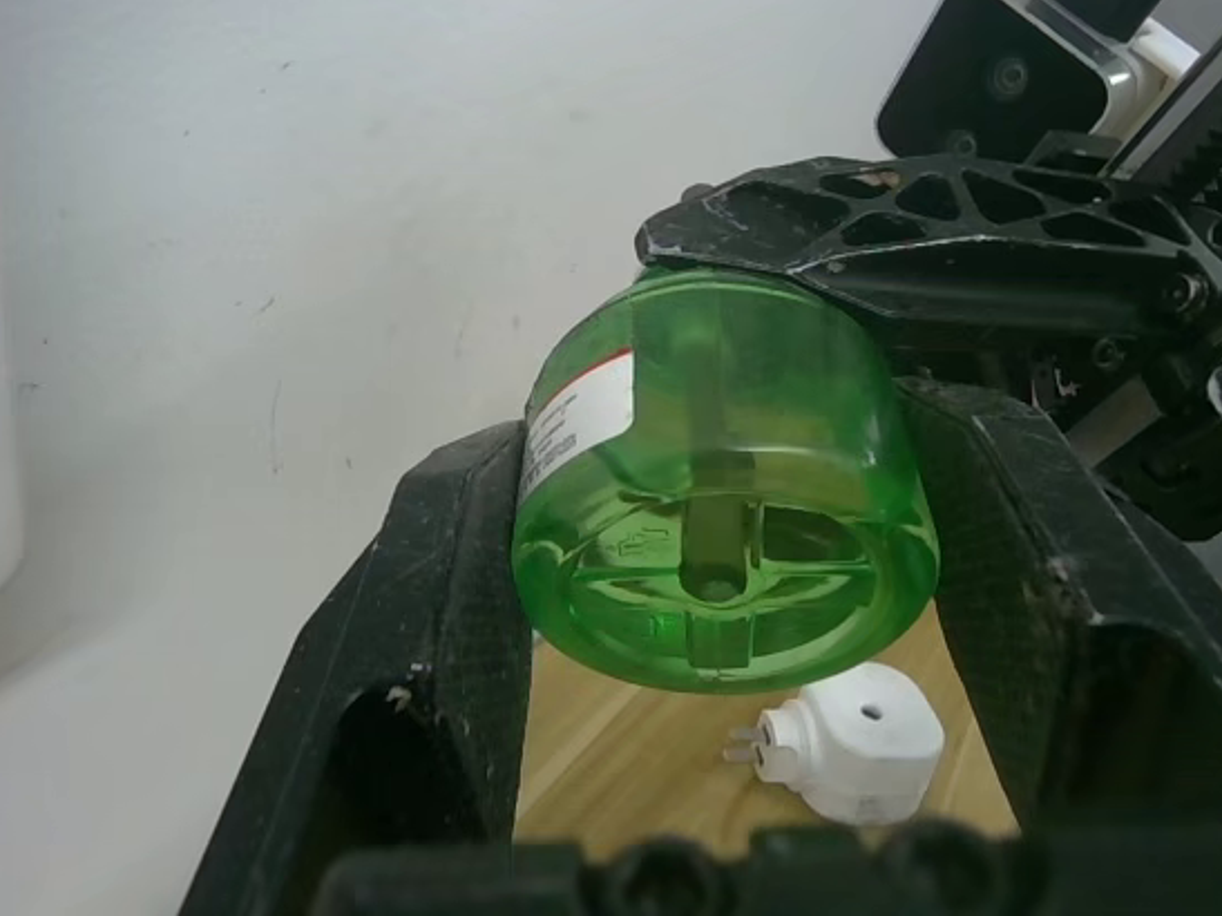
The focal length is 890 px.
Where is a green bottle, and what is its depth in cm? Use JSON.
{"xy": [727, 530], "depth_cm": 8.2}
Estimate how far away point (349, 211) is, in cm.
25.5
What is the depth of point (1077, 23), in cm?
14.3
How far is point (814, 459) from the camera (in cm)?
7.9
